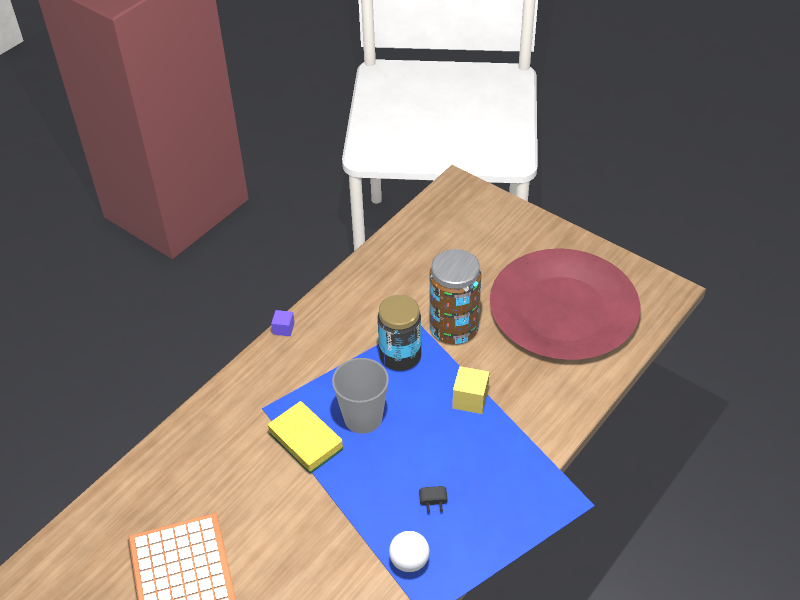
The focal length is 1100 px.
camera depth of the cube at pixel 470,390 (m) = 1.70
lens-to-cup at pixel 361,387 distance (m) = 1.72
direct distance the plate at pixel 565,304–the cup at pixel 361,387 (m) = 0.40
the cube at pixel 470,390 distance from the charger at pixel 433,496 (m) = 0.18
